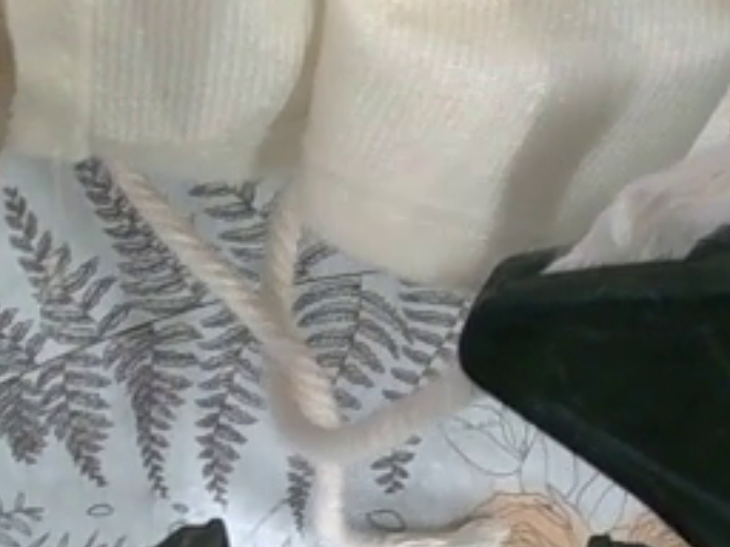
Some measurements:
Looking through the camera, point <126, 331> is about 25.5 centimetres away.
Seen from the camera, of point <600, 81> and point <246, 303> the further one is point <246, 303>.
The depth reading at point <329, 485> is 26.7 centimetres.
